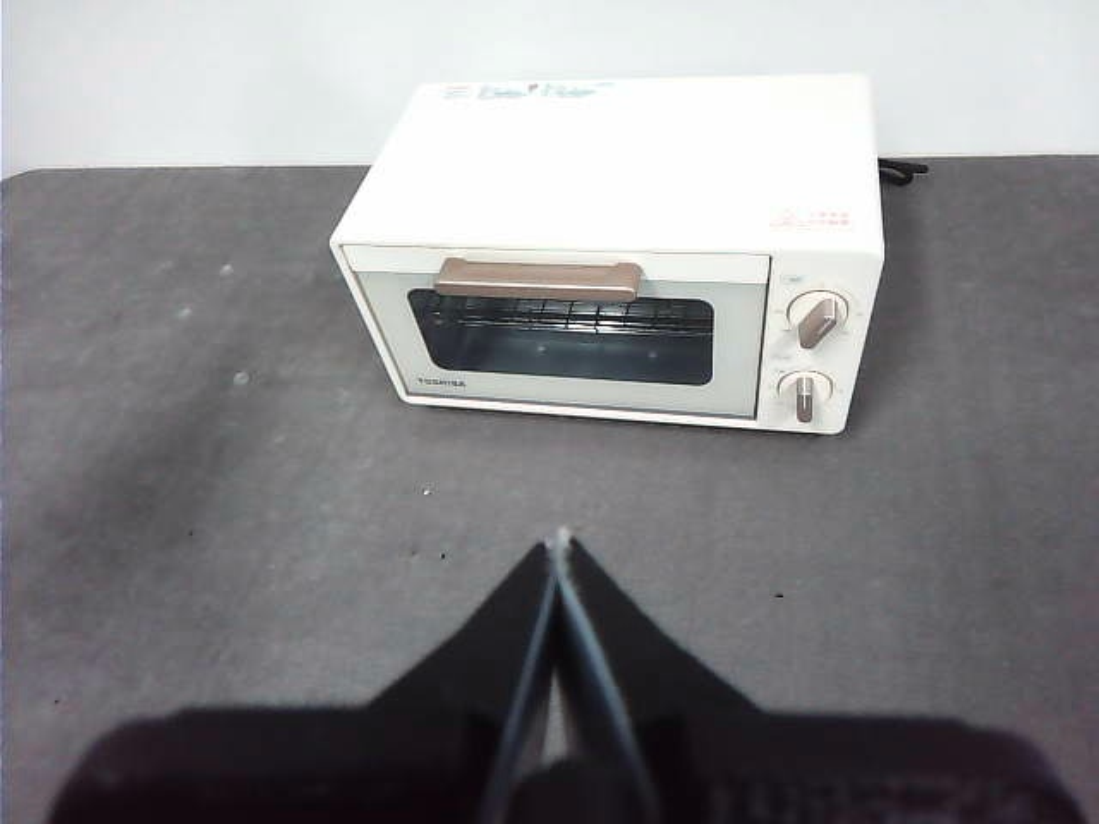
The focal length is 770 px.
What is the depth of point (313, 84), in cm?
88.3
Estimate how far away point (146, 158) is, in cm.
99.7
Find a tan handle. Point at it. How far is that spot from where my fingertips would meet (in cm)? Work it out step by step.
Where the fingertips would meet: at (562, 558), depth ~ 13.4 cm
Tan handle: at (467, 278), depth ~ 49.9 cm
Ahead = object depth - fingertip depth = 49.9 - 13.4 = 36.5 cm
Right of the fingertips ~ -6.1 cm
Down from the fingertips ~ -11.0 cm
Distance = sqrt(ahead**2 + right**2 + down**2) = sqrt(36.5**2 + (-6.1)**2 + (-11.0)**2) = 38.6 cm
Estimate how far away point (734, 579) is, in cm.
54.8
